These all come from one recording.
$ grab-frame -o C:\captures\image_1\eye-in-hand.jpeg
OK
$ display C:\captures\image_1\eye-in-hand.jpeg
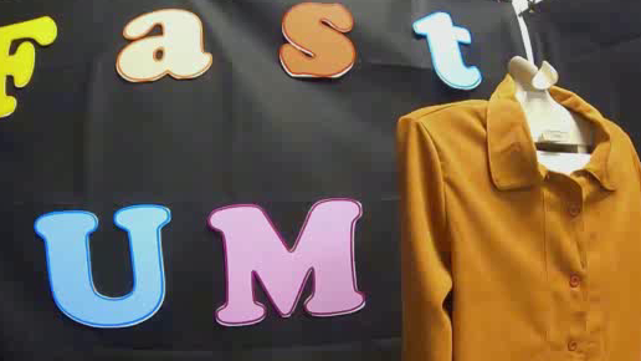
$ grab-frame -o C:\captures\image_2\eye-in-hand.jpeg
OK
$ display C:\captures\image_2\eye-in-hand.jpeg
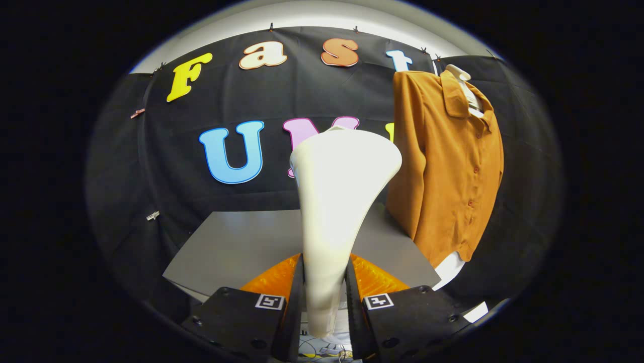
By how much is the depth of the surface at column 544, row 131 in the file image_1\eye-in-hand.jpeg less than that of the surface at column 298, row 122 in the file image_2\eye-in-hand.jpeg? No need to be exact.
22 cm
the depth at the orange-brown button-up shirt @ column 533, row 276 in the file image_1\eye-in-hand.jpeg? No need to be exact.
41 cm
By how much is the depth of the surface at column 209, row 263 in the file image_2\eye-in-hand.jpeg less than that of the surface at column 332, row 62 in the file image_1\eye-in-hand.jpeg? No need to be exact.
78 cm
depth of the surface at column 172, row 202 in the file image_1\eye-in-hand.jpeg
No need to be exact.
86 cm
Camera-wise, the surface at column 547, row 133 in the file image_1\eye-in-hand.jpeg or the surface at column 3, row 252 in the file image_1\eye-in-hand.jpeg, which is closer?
The surface at column 547, row 133 in the file image_1\eye-in-hand.jpeg
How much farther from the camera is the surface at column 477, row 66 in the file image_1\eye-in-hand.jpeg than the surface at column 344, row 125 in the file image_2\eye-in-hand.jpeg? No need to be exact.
41 cm
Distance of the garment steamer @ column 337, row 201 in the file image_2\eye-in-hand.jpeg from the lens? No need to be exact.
12 cm
